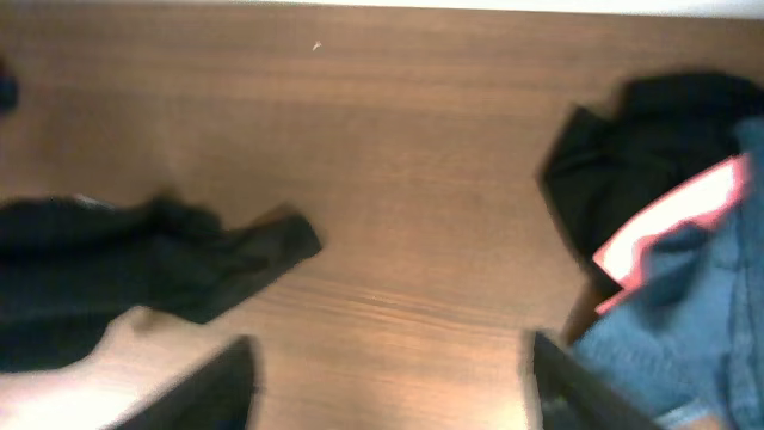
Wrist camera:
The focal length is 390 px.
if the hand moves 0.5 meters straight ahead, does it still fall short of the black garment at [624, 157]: No.
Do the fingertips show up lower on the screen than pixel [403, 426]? No.
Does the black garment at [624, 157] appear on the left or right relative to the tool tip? Right.
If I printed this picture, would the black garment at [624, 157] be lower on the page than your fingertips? No.
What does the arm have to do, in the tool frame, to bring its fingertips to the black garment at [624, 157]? 0.264 meters right, 0.046 meters down, 0.334 meters forward.
